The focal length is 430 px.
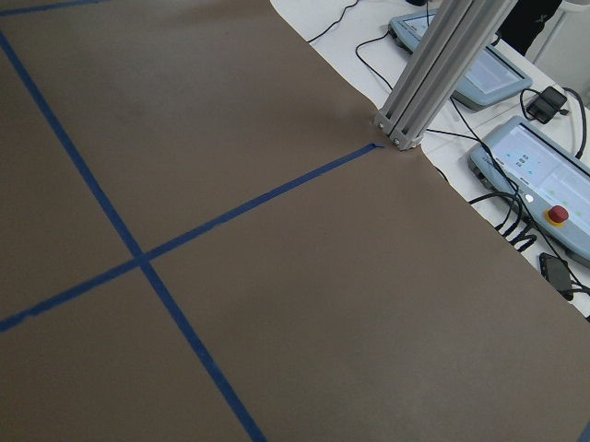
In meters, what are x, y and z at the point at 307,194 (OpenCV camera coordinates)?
(0.014, -0.030, 0.511)

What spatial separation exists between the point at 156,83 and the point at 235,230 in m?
0.237

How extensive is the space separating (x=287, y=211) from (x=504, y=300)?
10.90 inches

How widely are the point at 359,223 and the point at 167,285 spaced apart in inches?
9.06

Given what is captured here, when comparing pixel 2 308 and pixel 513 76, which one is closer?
pixel 2 308

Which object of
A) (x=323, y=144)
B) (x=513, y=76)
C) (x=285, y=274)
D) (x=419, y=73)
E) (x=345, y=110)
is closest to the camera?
(x=285, y=274)

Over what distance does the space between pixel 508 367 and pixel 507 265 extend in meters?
0.134

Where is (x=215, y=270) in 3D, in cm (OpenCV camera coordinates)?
(-8.1, 5.1, 42.6)

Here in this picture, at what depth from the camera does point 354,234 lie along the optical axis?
49.7 centimetres

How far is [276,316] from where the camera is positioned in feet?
1.365

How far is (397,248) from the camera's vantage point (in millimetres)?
502

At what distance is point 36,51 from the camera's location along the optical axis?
1.713 ft

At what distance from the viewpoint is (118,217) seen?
0.429 metres

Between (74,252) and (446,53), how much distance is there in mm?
447

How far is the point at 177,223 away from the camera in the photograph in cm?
44.3

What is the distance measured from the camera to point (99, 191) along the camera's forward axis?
44.0 cm

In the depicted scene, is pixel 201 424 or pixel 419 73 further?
pixel 419 73

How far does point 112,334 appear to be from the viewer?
0.367 metres

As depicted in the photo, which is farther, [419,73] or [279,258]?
[419,73]

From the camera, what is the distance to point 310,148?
55.4 cm

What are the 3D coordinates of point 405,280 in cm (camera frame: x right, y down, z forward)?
(12.3, 6.9, 48.0)

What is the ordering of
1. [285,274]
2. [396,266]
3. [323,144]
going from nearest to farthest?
[285,274] → [396,266] → [323,144]

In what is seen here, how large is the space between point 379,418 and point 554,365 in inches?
8.91
